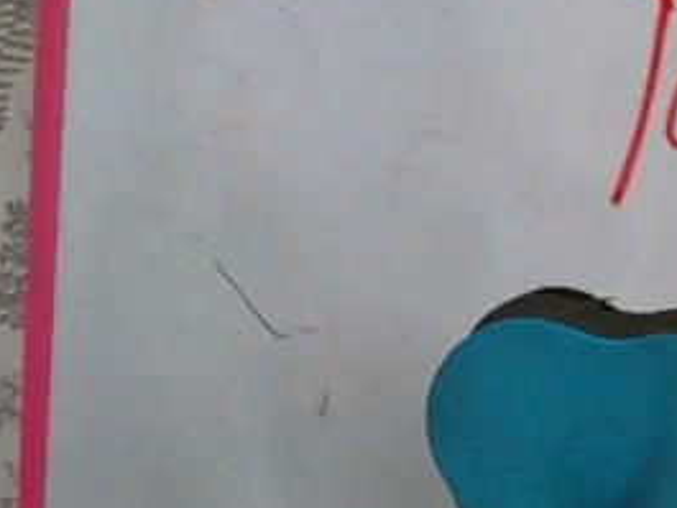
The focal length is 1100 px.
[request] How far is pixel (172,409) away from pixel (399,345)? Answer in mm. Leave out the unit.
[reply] 49
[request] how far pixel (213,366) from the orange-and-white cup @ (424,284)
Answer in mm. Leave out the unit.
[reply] No orange-and-white cup visible.
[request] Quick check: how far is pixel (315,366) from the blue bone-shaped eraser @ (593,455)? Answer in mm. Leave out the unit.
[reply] 102
